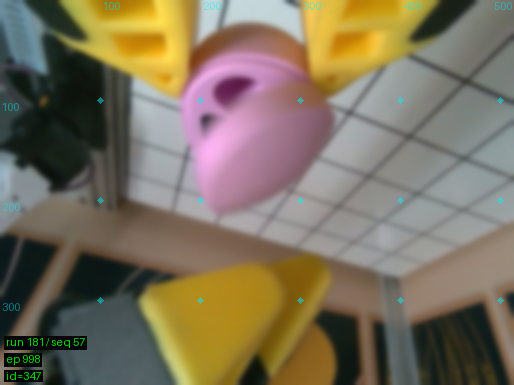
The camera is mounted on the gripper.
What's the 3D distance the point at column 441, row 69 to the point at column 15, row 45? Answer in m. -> about 0.549 metres
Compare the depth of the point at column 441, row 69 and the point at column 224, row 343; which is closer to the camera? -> the point at column 224, row 343
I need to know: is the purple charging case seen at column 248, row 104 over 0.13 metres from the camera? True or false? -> false
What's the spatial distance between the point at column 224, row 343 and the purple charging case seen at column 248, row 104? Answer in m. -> about 0.062 metres
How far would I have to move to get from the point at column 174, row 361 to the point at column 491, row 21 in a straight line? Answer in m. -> about 0.427 metres
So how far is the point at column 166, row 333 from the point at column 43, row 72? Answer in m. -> about 0.506 metres
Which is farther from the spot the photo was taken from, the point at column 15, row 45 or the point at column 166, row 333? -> the point at column 15, row 45
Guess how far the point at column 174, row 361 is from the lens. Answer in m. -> about 0.080 metres
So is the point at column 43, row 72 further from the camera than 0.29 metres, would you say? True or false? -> true
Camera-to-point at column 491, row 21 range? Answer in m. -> about 0.331 metres
